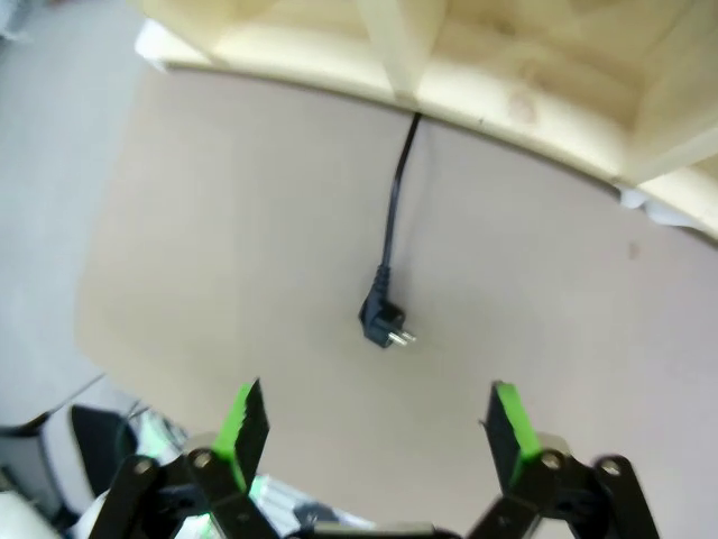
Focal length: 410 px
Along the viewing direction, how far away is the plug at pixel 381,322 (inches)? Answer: Somewhere near 13.5 in.
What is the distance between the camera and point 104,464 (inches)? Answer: About 39.5 in from the camera.
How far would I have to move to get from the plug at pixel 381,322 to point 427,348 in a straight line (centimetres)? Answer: It comes to 5.5 cm.
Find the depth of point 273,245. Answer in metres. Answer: That's 0.395 m.
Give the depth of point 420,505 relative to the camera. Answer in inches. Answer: The depth is 14.6 in.
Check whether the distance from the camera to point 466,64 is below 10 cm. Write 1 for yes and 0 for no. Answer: 0
